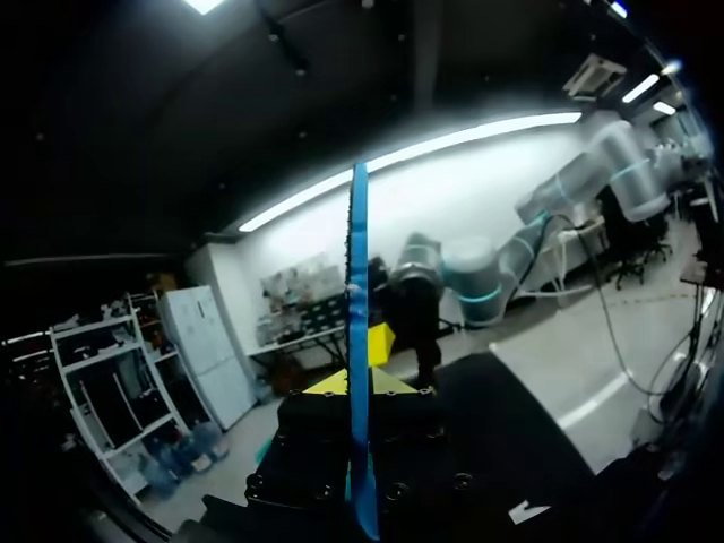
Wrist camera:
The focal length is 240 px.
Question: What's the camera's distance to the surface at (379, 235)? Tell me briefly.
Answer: The surface at (379, 235) is at a depth of 3.11 m.

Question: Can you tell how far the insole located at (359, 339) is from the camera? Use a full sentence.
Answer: The distance between the camera and the insole located at (359, 339) comes out to 0.08 m.

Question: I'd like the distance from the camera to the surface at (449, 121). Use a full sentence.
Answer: The estimated depth of the surface at (449, 121) from the camera is 2.51 m.

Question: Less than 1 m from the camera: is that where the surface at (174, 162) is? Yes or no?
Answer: No.

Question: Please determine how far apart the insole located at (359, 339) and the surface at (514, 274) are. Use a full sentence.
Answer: The estimated distance from the surface at (514, 274) to the insole located at (359, 339) is 0.44 m.

